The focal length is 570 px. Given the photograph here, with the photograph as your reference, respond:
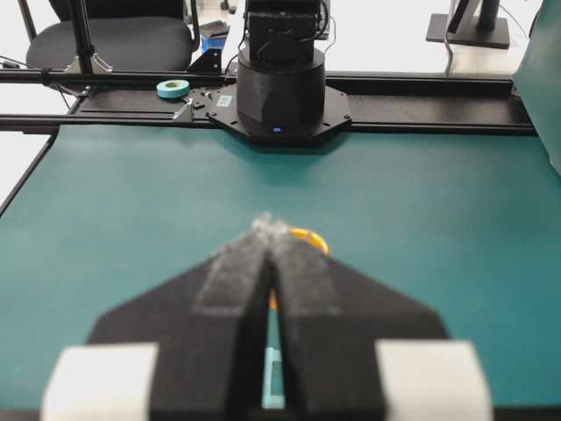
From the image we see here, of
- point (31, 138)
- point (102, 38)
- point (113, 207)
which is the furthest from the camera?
point (102, 38)

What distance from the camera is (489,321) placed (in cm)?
46.5

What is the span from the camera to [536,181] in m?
0.64

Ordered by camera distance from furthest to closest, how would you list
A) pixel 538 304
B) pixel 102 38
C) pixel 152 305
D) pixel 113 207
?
pixel 102 38 → pixel 113 207 → pixel 538 304 → pixel 152 305

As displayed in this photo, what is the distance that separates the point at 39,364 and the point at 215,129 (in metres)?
0.39

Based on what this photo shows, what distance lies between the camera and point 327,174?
0.65m

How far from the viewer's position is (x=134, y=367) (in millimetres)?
79

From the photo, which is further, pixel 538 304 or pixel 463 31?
pixel 463 31

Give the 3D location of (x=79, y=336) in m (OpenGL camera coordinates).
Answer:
(-0.158, -0.094, -0.455)

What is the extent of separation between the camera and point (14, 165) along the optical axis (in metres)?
0.69

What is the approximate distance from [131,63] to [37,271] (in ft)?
3.23

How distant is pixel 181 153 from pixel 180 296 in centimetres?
60.4

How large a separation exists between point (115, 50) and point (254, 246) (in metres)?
1.46

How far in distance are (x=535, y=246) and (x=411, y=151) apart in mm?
205

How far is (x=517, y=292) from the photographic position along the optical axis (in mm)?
492

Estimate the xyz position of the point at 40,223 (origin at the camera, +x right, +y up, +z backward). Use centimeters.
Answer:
(-23.9, -0.5, -57.6)

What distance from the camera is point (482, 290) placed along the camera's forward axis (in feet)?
1.62

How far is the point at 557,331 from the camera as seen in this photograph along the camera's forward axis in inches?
17.91

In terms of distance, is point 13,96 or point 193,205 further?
point 13,96

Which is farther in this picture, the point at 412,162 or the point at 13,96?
the point at 13,96

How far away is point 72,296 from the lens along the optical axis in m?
0.49

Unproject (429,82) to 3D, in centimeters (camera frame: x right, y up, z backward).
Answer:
(21.7, 19.4, -80.8)
